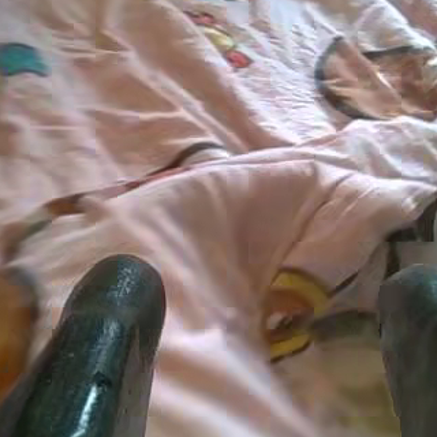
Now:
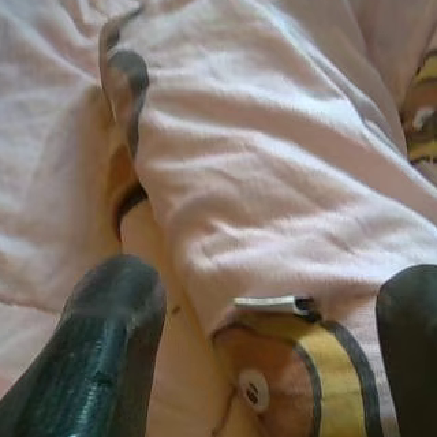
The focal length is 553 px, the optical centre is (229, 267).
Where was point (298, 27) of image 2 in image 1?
[180, 249]
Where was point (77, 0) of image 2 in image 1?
out of view
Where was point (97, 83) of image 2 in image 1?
out of view
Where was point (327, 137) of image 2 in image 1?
[189, 375]
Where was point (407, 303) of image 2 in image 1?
on the gripper
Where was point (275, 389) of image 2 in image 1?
out of view
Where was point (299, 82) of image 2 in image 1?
[172, 313]
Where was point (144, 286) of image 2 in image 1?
on the gripper
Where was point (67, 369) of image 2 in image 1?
on the gripper
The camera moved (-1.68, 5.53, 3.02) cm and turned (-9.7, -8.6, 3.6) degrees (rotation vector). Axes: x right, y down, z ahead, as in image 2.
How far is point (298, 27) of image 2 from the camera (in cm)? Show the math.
Match in image 1: (180, 249)
Lens distortion: small
Without the rotation = (180, 249) rotated by (9.7, 8.6, -3.6) degrees = (259, 154)
Disparity in y = 154 - 27 = 127 px
Pixels from centre = 154 - 267 = -113 px
Depth = (focal length * move down - pixels from centre * move ahead) / disparity = (553 * 5.53 - (-113) * 3.02) / 127 = (3058.09 - (-341.26)) / 127 = 3399.35 / 127 = 26.8 cm
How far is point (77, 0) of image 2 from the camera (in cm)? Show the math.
Match in image 1: out of view, so can't triangulate
Depth by eye ~ 38.1 cm
